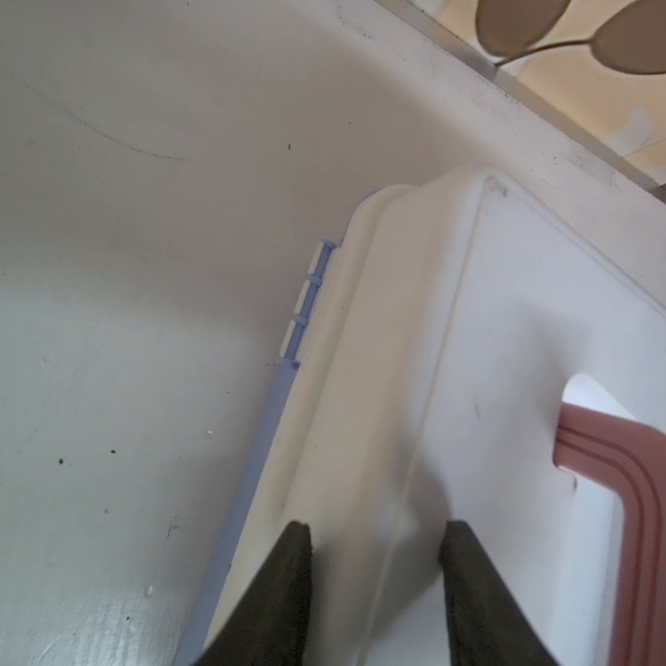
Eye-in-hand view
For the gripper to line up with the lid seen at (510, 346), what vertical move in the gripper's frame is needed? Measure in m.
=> Up 0.040 m
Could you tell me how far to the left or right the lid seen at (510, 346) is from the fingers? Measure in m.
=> Right 0.036 m
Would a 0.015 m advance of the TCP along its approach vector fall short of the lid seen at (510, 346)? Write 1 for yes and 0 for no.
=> 1
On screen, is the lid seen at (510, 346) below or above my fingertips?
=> Above
